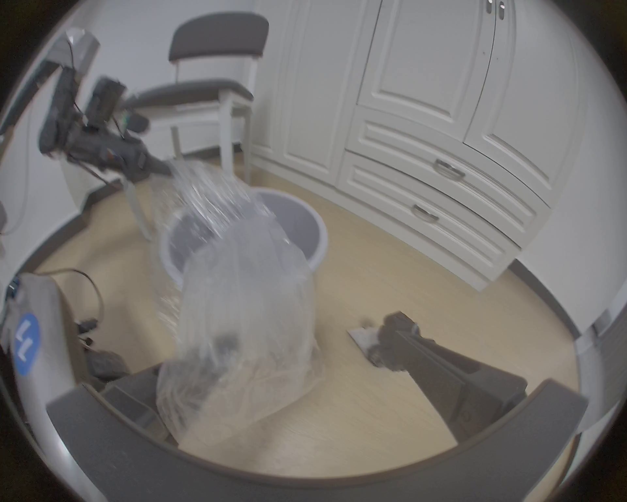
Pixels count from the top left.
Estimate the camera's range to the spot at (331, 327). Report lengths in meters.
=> 0.379 meters
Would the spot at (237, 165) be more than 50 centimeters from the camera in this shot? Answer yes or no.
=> yes
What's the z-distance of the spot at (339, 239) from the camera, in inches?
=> 24.6 inches
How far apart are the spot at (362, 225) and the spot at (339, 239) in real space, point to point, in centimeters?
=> 16.9 centimeters
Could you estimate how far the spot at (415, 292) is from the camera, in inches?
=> 19.4 inches
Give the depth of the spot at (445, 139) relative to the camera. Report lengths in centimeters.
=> 39.4 centimeters
